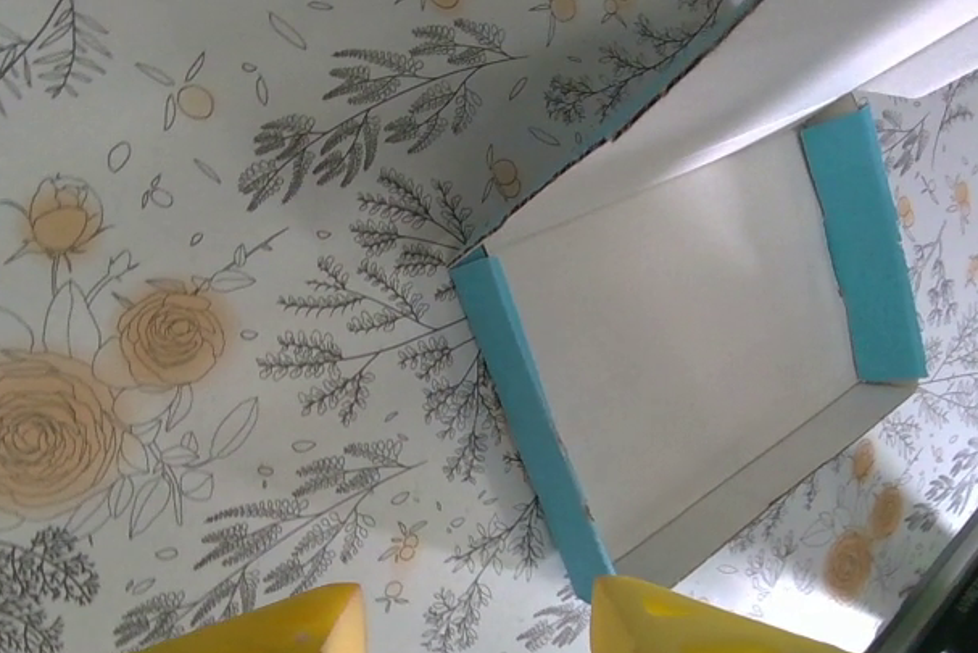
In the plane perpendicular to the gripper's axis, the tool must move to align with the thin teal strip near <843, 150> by 16.6 cm to the right and 4.3 cm up.
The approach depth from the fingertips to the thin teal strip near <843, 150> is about 22.7 cm.
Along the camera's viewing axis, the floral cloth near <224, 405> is 18.1 cm out.
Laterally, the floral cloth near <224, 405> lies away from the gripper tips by 7.2 cm to the left.
